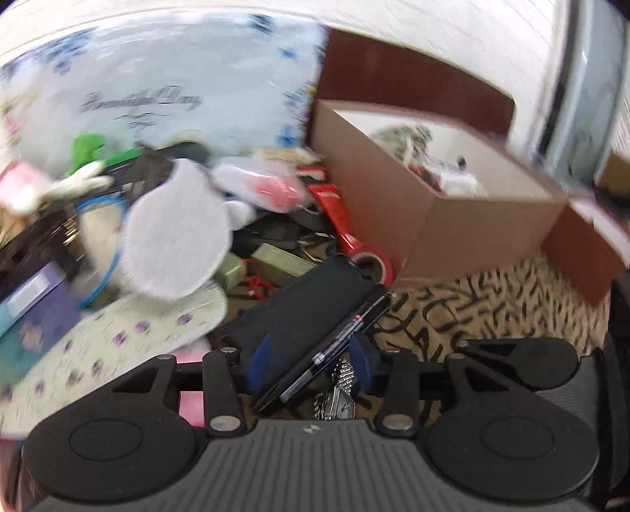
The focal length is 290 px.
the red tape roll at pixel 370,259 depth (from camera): 10.4 in.
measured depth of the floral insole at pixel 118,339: 5.9 in.
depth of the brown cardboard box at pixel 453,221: 8.9 in.
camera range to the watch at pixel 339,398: 7.1 in.
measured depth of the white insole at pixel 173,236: 7.0 in.
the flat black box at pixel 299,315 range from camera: 7.7 in.
